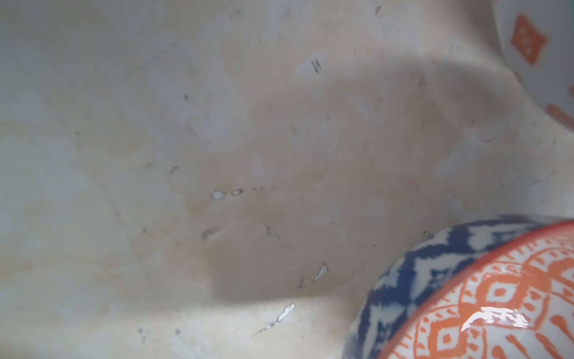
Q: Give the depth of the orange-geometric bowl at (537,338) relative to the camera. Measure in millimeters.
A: 99 millimeters
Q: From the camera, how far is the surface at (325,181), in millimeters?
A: 101 millimeters
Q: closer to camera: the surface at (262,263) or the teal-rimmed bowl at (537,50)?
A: The teal-rimmed bowl at (537,50)
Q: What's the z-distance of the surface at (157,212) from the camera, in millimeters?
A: 99 millimeters
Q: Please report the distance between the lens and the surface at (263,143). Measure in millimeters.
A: 97 millimeters
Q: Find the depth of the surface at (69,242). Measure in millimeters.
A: 99 millimeters
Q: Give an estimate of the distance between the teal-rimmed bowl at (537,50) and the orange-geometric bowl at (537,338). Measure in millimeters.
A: 108 millimeters
